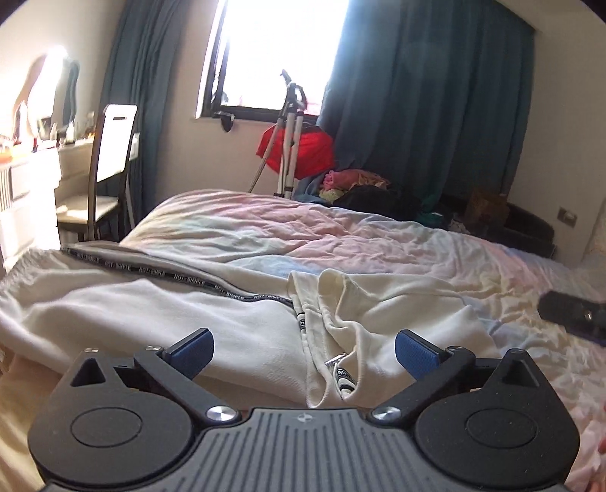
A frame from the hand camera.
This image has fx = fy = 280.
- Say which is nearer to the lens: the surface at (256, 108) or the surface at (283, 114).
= surface at (283, 114)
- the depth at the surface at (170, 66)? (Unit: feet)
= 4.5
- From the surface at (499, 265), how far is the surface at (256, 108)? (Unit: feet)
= 5.4
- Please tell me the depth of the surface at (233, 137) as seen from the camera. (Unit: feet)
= 5.5
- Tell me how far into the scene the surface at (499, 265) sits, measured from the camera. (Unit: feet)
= 2.4
